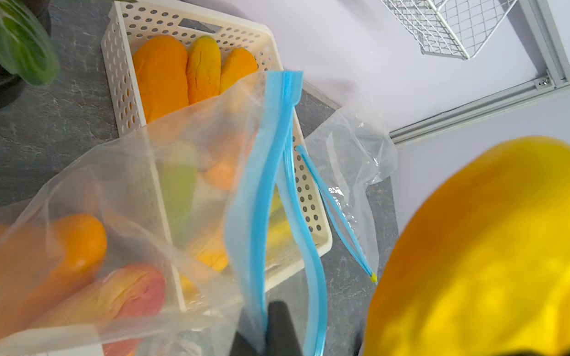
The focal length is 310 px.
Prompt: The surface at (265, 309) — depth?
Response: About 3.3 inches.

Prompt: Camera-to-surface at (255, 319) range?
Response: About 3.2 inches.

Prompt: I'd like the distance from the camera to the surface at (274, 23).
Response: About 21.7 inches.

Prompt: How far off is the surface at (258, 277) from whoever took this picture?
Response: About 3.2 inches.

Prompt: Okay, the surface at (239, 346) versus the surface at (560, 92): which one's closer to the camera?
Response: The surface at (239, 346).

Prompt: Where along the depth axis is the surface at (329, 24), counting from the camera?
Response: About 22.2 inches.

